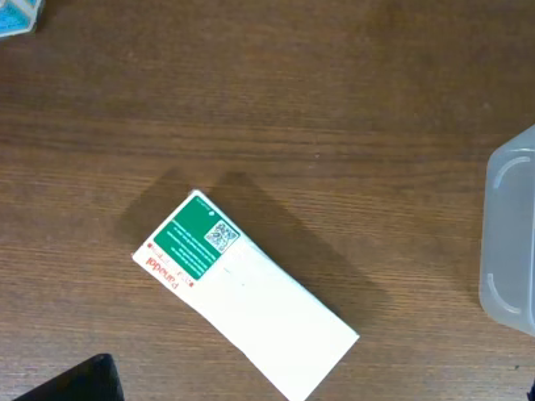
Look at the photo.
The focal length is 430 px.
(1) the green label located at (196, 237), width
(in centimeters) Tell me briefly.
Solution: The width across the green label located at (196, 237) works out to 3.3cm.
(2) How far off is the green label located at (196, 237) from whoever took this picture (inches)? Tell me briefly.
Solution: From where the picture was taken, the green label located at (196, 237) is about 9.0in away.
